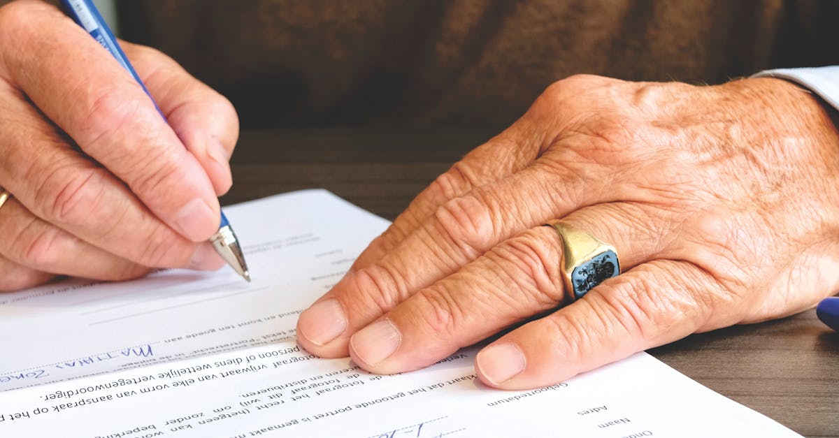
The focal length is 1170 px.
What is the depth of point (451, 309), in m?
0.30
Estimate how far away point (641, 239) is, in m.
0.32
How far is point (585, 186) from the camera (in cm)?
33.5
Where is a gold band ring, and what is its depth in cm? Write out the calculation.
Pixel: (584, 259)
Opposite edges: (558, 220), (596, 284)
Size in pixels = sqrt((596 - 558)^2 + (284 - 220)^2) = 74 px
True size: about 2.0 cm
Distance = focal length * true size / size in pixels = 1170 * 2.0 / 74 = 31.6 cm
